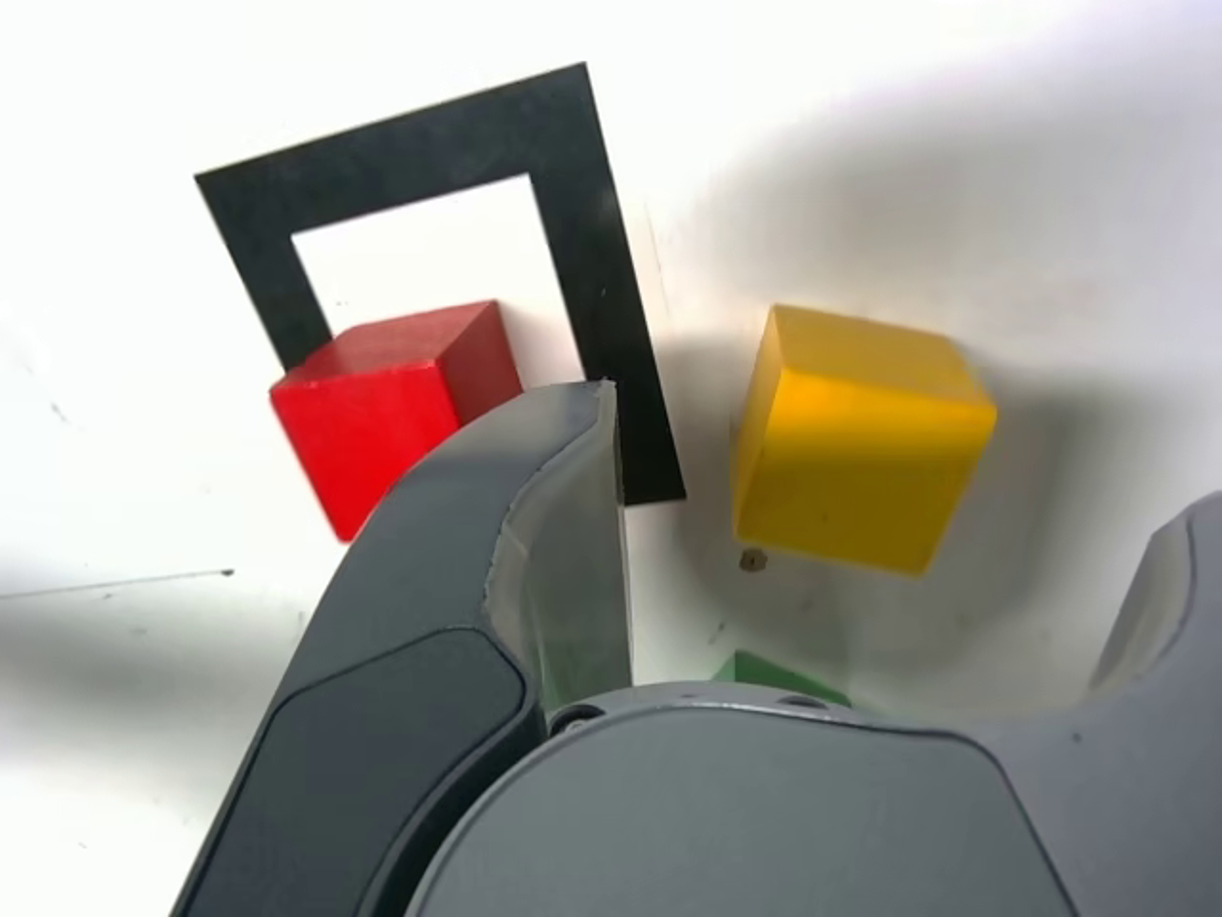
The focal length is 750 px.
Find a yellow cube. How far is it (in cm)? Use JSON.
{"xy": [858, 438], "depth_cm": 14.0}
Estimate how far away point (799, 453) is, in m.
0.14
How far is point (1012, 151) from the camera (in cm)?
14.9
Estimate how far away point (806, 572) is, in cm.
20.6
